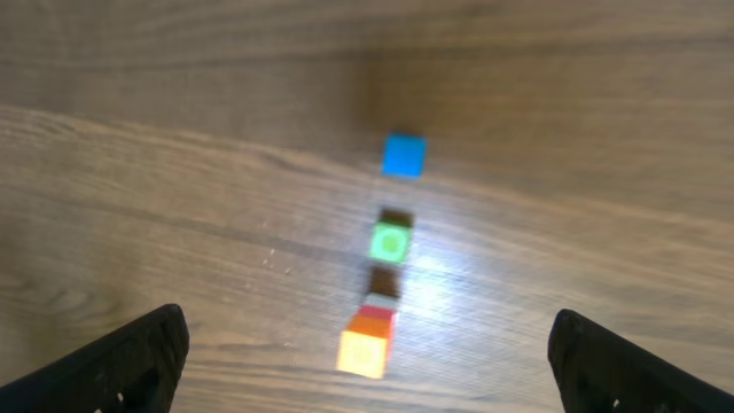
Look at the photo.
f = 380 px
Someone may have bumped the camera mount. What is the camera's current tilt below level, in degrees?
approx. 78°
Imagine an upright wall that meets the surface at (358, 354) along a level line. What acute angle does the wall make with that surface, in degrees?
approx. 85°
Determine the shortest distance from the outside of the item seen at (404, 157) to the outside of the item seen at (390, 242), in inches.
approx. 1.3 inches
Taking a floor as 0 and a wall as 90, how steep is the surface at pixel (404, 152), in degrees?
approx. 2°
